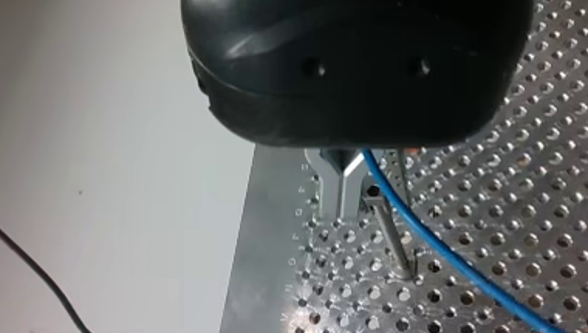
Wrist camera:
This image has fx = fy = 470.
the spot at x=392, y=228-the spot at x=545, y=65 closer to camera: The spot at x=392, y=228
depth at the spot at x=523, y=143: 338 millimetres
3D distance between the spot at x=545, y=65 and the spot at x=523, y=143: 72 millimetres
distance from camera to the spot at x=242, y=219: 383 millimetres
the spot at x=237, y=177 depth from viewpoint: 425 millimetres
